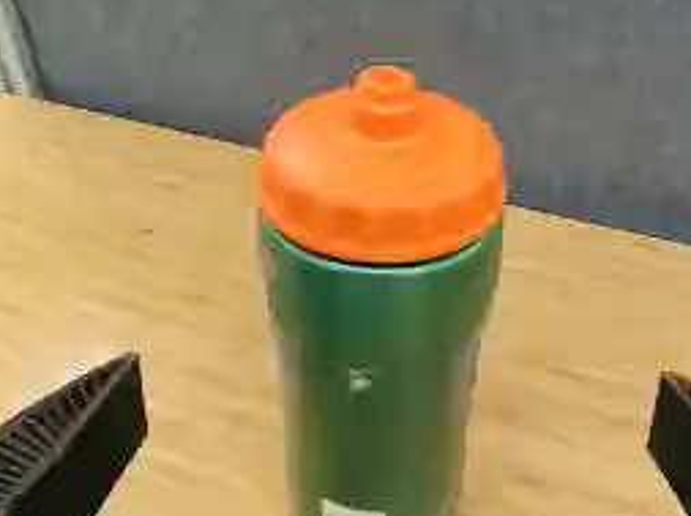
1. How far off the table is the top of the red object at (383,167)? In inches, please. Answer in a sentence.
It reaches 8.7 in.
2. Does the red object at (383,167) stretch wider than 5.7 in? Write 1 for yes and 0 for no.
0
